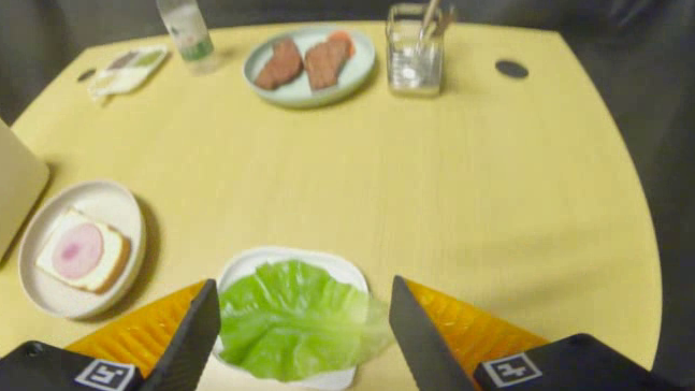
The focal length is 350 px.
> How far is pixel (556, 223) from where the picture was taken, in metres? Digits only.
0.336
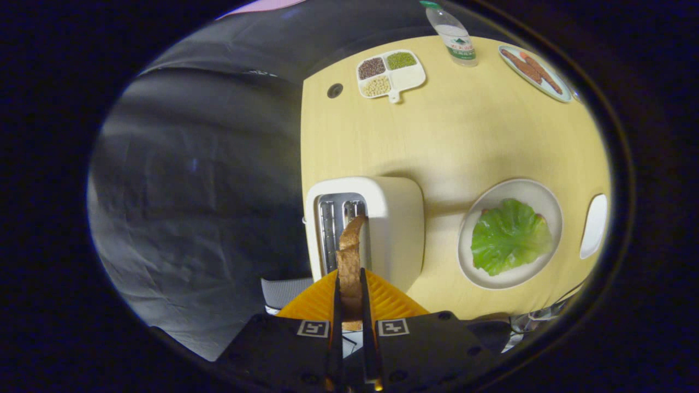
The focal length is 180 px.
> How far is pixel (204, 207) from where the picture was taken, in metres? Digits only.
0.445
